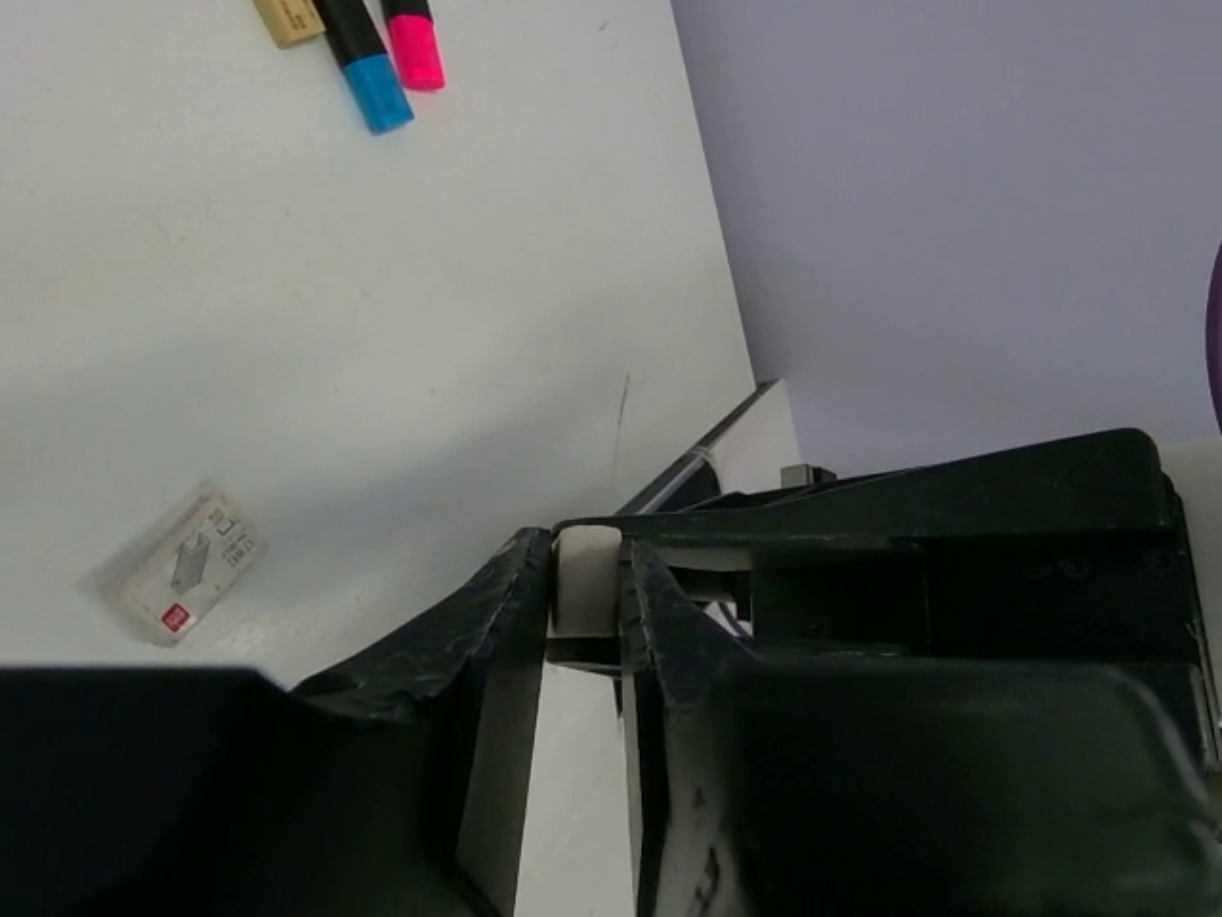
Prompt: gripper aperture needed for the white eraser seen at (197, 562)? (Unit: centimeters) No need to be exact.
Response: Looks like 3 centimeters.

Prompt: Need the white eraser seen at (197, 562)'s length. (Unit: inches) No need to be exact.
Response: I'd say 2 inches.

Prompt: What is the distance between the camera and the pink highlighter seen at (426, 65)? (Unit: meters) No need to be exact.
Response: That's 0.40 meters.

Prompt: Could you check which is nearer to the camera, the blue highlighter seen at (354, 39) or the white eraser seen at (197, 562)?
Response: Closer: the white eraser

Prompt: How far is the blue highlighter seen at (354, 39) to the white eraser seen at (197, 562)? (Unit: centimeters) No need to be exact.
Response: I'd say 26 centimeters.

